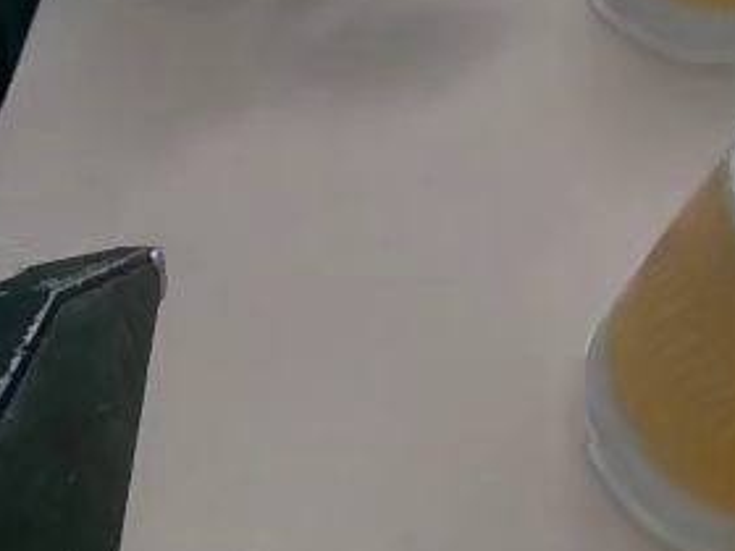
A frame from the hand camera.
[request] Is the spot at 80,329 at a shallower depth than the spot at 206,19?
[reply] yes
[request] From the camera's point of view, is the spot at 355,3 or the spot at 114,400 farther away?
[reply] the spot at 355,3
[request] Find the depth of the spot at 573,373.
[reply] 10.5in
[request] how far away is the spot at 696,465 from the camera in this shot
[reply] 8.8in
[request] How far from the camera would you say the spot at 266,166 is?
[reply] 11.7in
